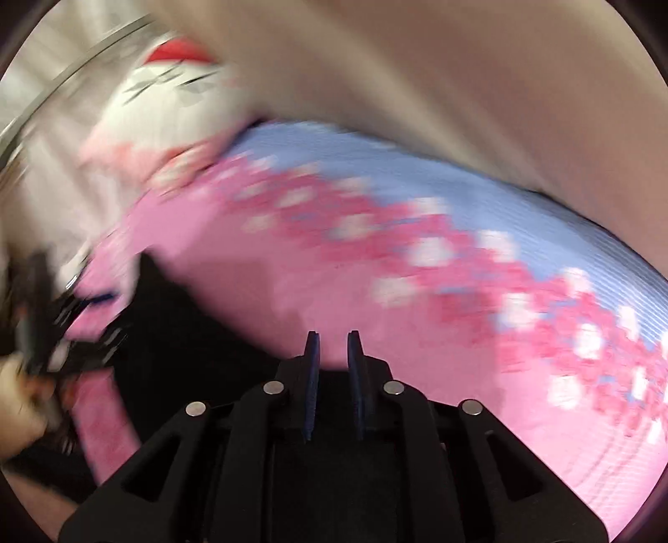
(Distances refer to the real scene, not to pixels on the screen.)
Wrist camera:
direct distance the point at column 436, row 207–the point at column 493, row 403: 8 in.
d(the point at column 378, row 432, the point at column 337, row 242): 9 in.
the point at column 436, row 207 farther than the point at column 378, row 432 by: 8 in.
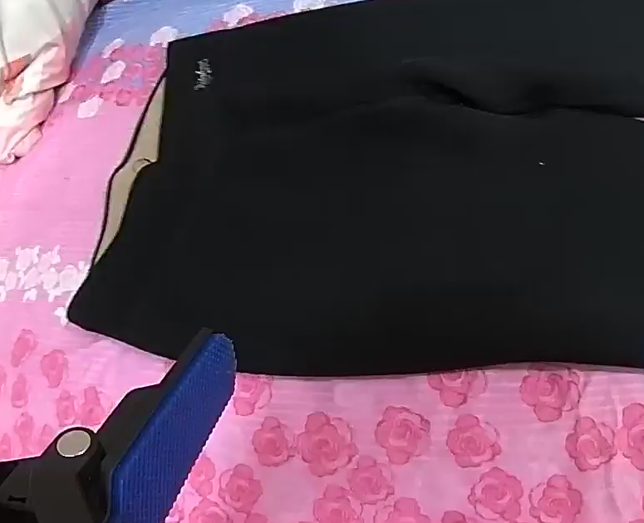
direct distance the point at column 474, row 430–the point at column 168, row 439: 9 in.
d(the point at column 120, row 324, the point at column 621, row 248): 14 in.
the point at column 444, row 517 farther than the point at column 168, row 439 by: 7 in.
